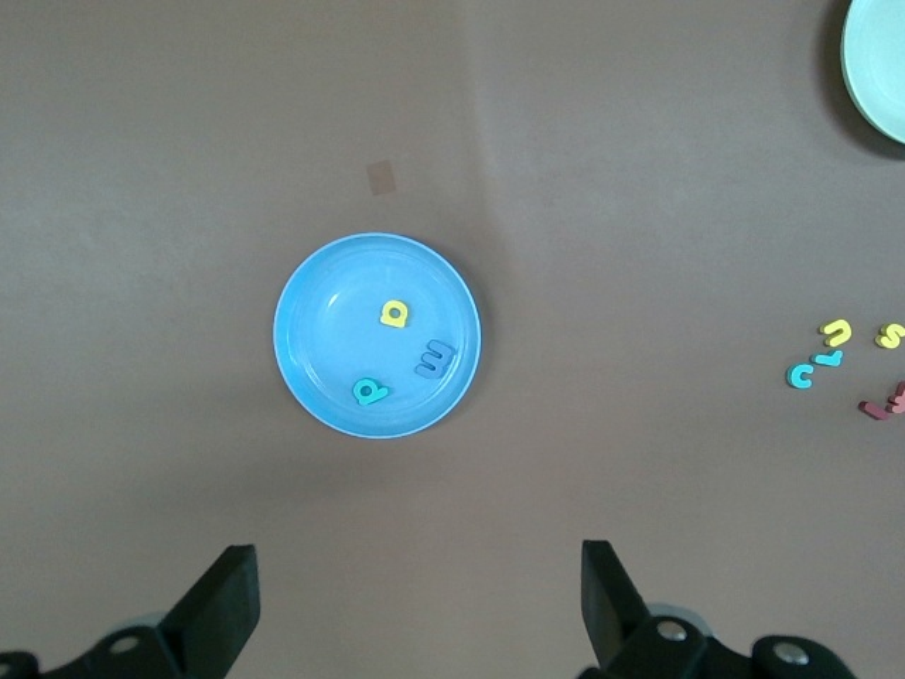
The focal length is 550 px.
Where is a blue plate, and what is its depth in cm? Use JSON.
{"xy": [323, 309], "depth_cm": 53.6}
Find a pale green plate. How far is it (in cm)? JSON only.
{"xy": [880, 64], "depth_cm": 49.6}
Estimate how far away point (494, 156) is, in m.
0.52
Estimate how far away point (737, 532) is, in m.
0.57
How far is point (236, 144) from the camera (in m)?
0.52
